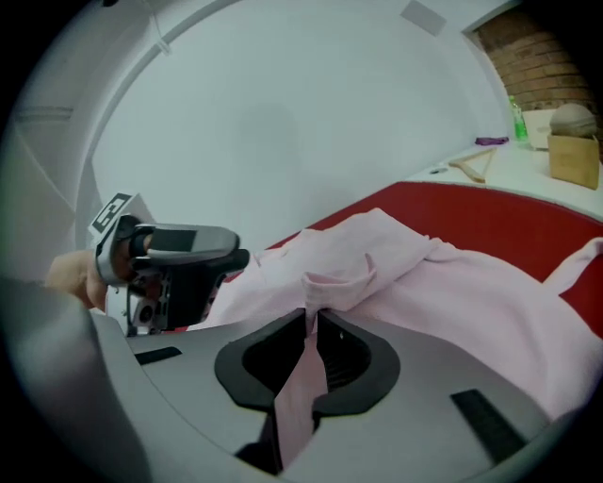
Measured from the camera, point x=327, y=211 is 52.0 cm away.
Checking point x=208, y=247 against point x=395, y=209, the farther from the camera turns out to be point x=395, y=209.
Point x=208, y=247 and point x=382, y=141 are 60.9 cm apart.
Measured in 3D, the distance from point x=322, y=317 to point x=414, y=278 is 10.8 cm.
